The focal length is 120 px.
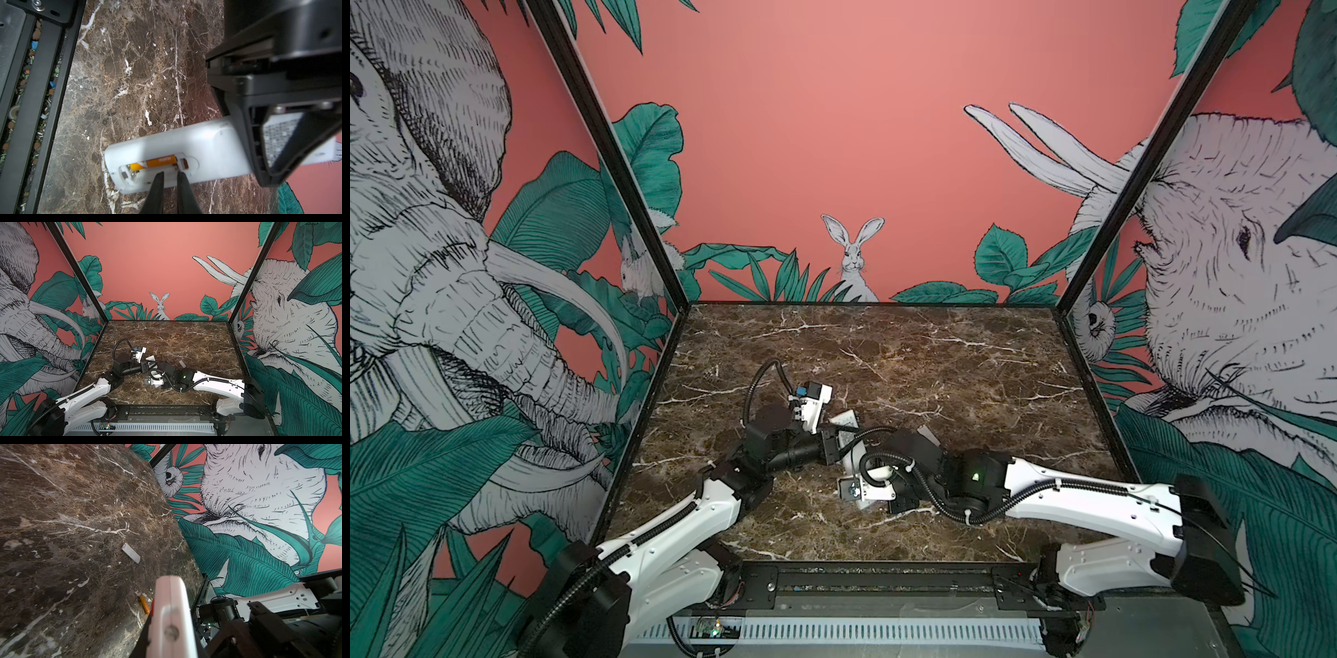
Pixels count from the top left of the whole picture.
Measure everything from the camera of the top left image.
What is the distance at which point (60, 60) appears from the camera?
0.187m

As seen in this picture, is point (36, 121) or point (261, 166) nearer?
point (261, 166)

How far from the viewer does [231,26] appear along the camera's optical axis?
0.246ft

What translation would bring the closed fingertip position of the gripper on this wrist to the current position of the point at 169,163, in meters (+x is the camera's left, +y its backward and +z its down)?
(-0.001, -0.007, -0.009)

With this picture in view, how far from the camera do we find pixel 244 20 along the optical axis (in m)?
0.064

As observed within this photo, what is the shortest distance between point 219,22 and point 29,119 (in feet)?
1.628

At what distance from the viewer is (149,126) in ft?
0.804

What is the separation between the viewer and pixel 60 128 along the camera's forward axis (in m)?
0.179

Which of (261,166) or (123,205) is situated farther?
(123,205)

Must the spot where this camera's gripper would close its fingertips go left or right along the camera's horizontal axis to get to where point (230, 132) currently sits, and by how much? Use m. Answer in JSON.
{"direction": "right", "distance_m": 0.046}

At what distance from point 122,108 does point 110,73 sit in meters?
0.063

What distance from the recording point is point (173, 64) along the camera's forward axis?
0.936 feet

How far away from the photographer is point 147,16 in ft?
0.862

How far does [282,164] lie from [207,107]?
0.808ft

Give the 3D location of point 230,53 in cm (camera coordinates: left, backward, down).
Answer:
(-3.7, -7.3, -3.3)

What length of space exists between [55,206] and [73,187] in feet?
0.090

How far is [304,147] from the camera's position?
76 millimetres

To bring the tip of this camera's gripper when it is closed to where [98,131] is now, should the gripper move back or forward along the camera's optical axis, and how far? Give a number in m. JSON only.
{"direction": "forward", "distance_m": 0.108}

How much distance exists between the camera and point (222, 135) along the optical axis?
0.090m

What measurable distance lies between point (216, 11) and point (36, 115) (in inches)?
19.57

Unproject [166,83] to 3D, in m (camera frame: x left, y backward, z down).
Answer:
(0.008, -0.272, -0.058)

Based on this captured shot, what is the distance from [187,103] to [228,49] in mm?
227

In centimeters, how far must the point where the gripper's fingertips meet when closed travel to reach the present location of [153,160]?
1.8

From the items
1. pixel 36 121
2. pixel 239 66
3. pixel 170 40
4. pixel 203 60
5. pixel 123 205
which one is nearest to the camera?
pixel 239 66

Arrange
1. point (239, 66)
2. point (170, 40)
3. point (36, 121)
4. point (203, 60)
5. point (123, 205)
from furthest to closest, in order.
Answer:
point (203, 60) > point (170, 40) > point (123, 205) > point (36, 121) > point (239, 66)

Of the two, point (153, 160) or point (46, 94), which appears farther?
point (46, 94)

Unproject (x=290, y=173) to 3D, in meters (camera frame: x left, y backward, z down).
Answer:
(-0.087, -0.086, 0.042)
